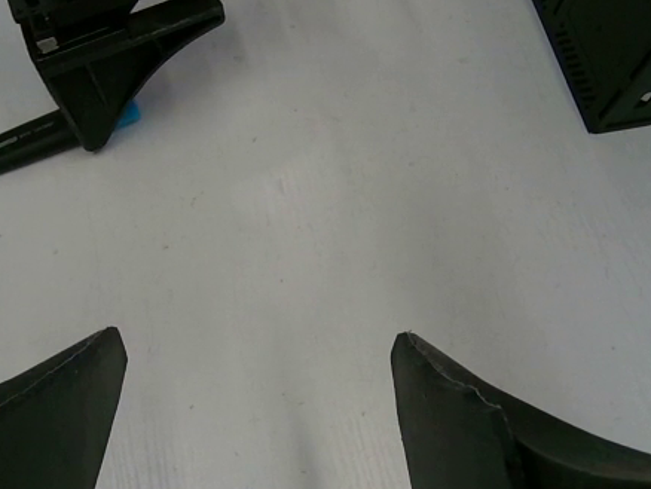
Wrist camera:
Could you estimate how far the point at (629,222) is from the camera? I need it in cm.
36 cm.

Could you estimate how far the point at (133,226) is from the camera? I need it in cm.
34 cm.

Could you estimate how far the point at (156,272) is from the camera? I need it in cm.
33 cm.

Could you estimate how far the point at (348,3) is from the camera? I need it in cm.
42 cm.

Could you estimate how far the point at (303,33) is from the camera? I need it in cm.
41 cm.

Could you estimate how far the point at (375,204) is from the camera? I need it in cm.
36 cm.

